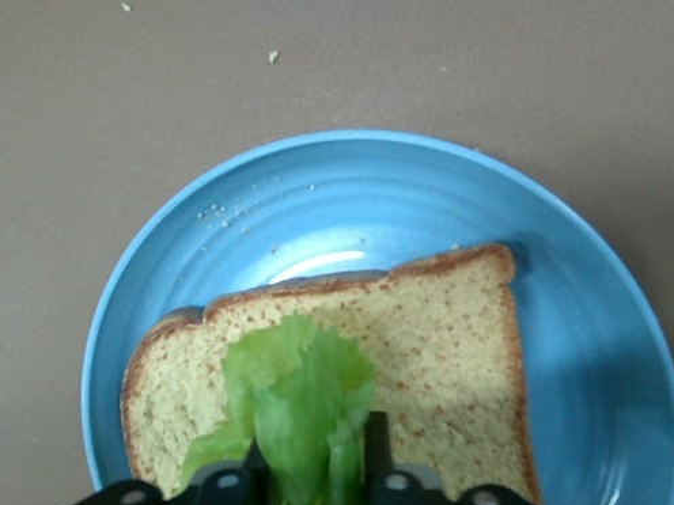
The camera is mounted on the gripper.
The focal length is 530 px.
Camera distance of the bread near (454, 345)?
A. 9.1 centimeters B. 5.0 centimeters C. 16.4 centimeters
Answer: C
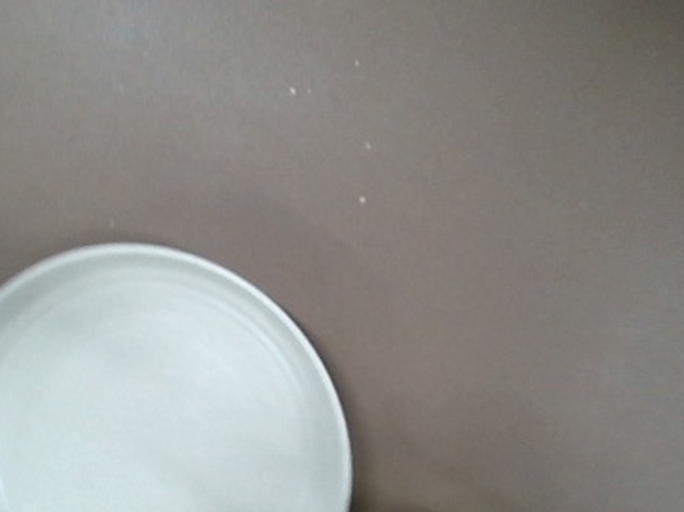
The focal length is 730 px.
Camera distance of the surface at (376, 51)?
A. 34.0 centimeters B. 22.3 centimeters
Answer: A
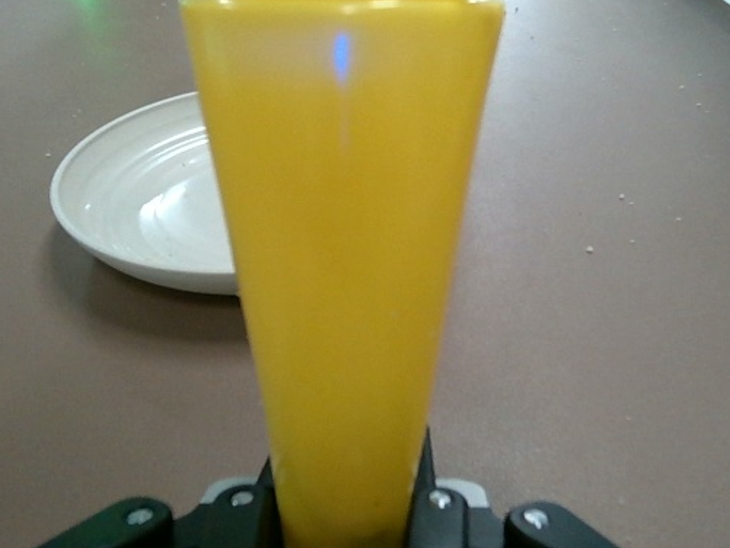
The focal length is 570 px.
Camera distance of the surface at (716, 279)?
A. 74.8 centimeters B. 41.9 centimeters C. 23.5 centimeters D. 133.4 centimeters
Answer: C
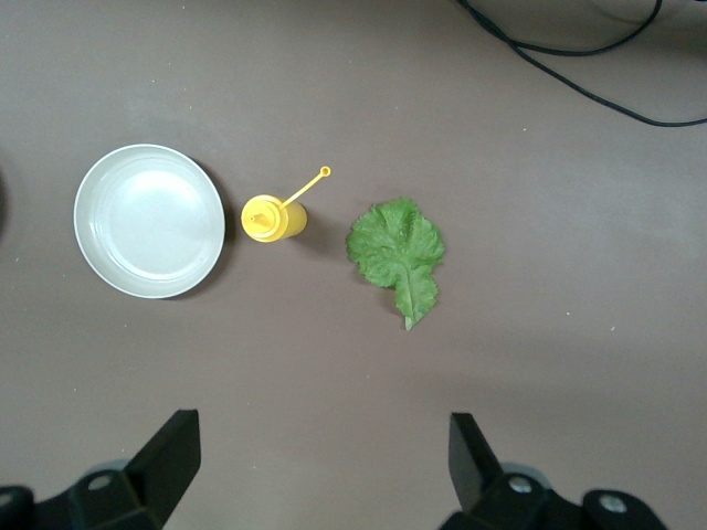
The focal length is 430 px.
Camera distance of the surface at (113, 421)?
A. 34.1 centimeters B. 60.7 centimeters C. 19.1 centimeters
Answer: B
